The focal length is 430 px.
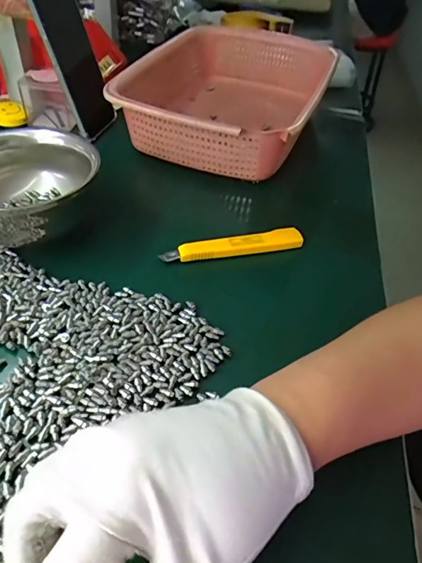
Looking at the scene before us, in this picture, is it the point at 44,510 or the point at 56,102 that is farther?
the point at 56,102

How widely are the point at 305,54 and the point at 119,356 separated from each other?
498 millimetres

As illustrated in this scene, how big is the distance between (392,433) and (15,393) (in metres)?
0.227

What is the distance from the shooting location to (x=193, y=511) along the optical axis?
0.155 metres

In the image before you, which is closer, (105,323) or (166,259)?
(105,323)

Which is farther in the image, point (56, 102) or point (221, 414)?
point (56, 102)

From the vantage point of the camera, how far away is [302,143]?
1.738ft

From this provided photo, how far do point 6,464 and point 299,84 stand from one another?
0.575 m

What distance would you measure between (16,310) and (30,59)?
360mm

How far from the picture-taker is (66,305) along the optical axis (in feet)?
1.066

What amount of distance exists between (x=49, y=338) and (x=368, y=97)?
2.109 m

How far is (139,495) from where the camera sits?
0.151m

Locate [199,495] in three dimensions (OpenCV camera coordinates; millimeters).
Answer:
(-4, 79, 157)

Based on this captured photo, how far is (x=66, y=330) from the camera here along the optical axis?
30.7 cm

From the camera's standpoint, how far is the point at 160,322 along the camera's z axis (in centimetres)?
32.0

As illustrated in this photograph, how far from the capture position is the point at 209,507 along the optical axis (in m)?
0.157

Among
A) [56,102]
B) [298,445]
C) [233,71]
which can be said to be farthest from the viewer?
[233,71]

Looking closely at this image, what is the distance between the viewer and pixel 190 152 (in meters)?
0.452

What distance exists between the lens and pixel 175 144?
1.479 ft

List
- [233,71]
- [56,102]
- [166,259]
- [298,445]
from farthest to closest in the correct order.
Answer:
[233,71] > [56,102] > [166,259] > [298,445]

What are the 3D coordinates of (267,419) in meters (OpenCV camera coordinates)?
(0.025, 0.060, 0.186)

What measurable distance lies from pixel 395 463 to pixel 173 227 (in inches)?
13.79

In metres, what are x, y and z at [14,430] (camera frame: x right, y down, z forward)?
(-0.117, 0.088, 0.254)
